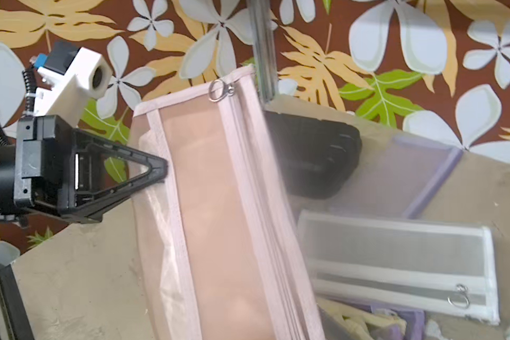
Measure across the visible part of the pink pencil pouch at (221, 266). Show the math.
Real size: about 12.3 cm
Edges: (145, 288), (298, 245)
Size in pixels = sqrt((298 - 145)^2 + (288 - 245)^2) = 159 px
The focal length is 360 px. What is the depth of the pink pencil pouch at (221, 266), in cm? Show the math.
Distance = focal length * real size / size in pixels = 360 * 12.3 / 159 = 27.8 cm
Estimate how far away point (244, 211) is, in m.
0.273
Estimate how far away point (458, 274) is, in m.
0.393
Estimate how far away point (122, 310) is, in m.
0.511
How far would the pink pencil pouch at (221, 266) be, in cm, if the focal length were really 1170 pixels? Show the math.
Distance = focal length * real size / size in pixels = 1170 * 12.3 / 159 = 90.5 cm
